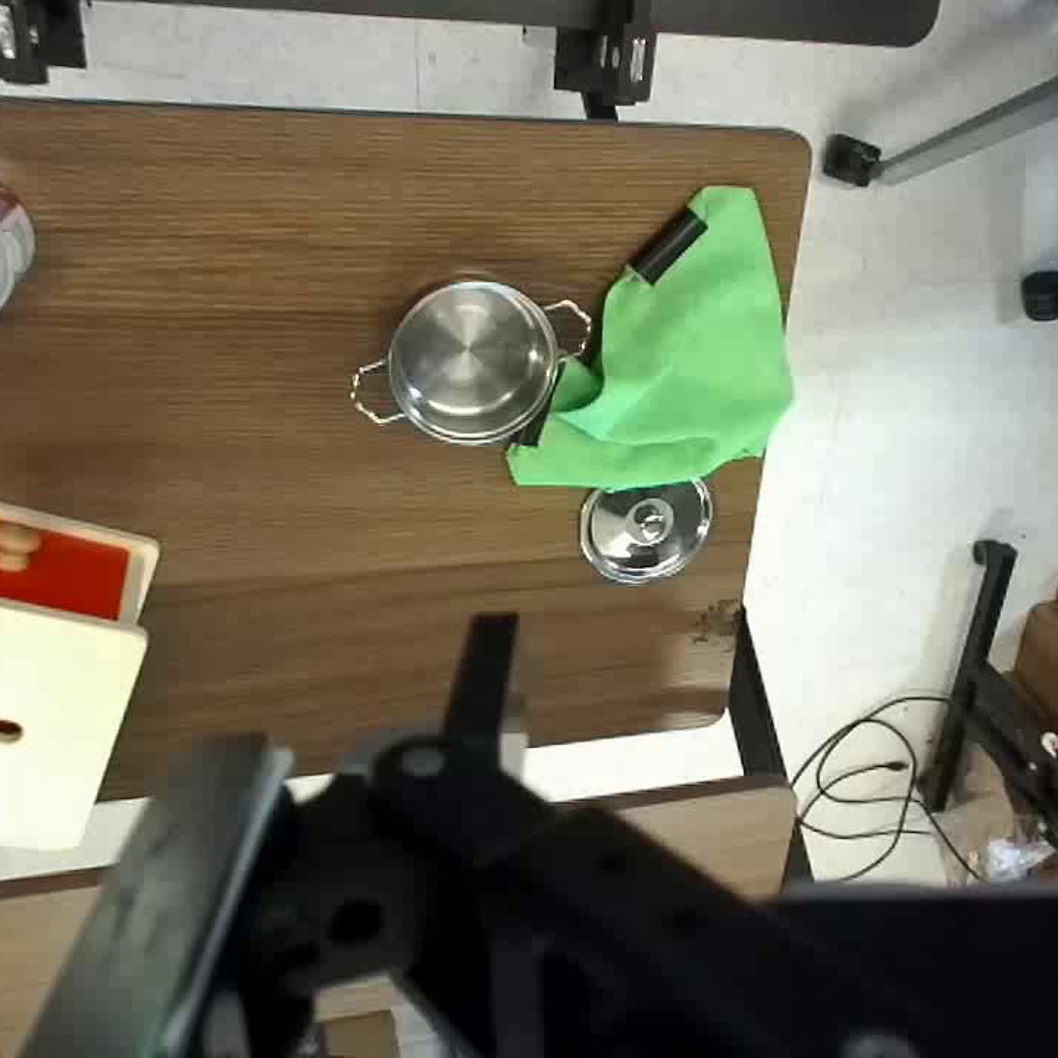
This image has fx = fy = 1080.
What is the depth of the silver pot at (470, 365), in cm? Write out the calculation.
Real span: about 10.0 cm
Opposite edges: (450, 441), (490, 281)
Span in pixels = sqrt((490 - 450)^2 + (441 - 281)^2) = 165 px
Depth = focal length * real span / span in pixels = 1080 * 10.0 / 165 = 65.5 cm
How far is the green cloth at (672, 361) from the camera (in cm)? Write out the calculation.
Real span: about 13.0 cm
Opposite edges: (603, 317), (773, 424)
Span in pixels = sqrt((773 - 603)^2 + (424 - 317)^2) = 201 px
Depth = focal length * real span / span in pixels = 1080 * 13.0 / 201 = 69.9 cm
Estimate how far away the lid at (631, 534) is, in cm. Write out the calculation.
Real span: about 9.2 cm
Opposite edges: (580, 540), (709, 527)
Span in pixels = sqrt((709 - 580)^2 + (540 - 527)^2) = 130 px
Depth = focal length * real span / span in pixels = 1080 * 9.2 / 130 = 76.4 cm
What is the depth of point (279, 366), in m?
0.626
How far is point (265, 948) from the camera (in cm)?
9.4
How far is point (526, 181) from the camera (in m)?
0.615
